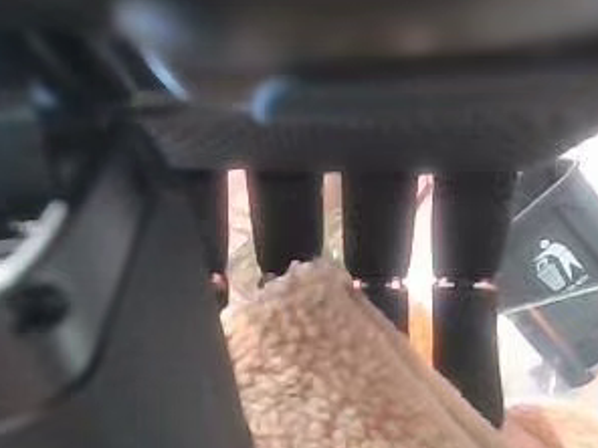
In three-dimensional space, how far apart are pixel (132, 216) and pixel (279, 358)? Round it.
They're about 3 centimetres apart.

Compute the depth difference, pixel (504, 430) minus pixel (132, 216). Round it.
About 8 centimetres further away.

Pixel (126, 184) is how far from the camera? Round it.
Around 5 centimetres.

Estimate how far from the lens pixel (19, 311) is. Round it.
Around 5 centimetres.

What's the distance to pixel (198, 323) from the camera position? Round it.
6 centimetres or so.

